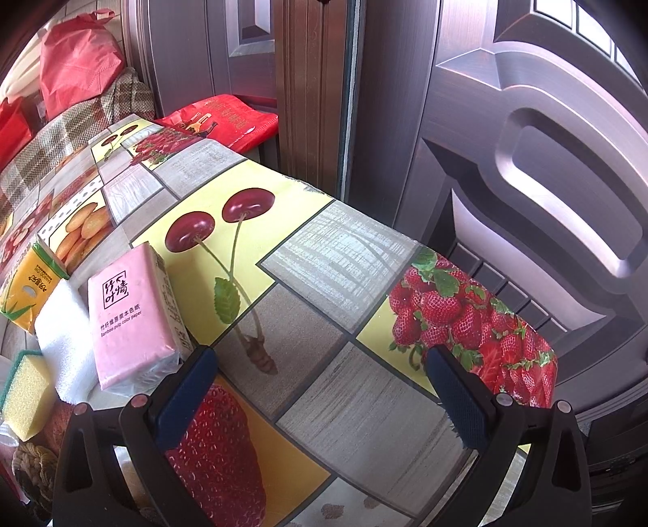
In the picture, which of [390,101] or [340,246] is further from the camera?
[390,101]

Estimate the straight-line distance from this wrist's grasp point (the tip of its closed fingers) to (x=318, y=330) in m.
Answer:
0.01

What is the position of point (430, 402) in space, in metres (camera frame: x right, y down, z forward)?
(0.051, 0.059, 0.097)

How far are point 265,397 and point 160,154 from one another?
29.0 centimetres

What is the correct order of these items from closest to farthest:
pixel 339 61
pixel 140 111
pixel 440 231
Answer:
pixel 339 61, pixel 440 231, pixel 140 111

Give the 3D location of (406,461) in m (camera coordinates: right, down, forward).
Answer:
(0.038, 0.082, 0.083)

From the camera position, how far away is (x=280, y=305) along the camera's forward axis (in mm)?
126

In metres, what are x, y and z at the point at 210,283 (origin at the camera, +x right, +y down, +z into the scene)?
(-0.064, 0.005, 0.134)

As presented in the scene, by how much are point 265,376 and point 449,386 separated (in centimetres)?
7.9

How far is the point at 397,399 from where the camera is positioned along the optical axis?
9.9cm

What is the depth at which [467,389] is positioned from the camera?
69mm

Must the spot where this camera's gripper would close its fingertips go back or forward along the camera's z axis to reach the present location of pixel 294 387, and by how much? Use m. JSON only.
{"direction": "back", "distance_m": 0.026}

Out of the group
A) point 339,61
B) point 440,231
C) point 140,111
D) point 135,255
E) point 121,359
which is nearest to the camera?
point 121,359

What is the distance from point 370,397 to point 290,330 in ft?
0.16

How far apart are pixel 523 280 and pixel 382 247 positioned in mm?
346

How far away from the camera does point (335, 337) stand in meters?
0.12

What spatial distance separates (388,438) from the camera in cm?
8.9

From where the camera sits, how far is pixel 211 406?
9.4cm

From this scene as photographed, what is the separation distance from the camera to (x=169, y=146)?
23.7 centimetres

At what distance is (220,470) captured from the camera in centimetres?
7.8

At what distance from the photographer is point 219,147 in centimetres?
21.9

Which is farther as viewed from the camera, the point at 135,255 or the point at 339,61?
the point at 339,61

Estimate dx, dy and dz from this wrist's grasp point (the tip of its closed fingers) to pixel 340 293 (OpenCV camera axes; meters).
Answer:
(0.009, -0.027, 0.000)

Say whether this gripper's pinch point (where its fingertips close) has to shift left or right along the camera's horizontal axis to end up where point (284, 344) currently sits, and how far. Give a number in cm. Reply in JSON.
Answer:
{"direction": "left", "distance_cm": 1.8}

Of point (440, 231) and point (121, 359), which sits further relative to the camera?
point (440, 231)

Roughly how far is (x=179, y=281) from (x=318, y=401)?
10.5 cm

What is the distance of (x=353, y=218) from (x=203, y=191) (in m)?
0.12
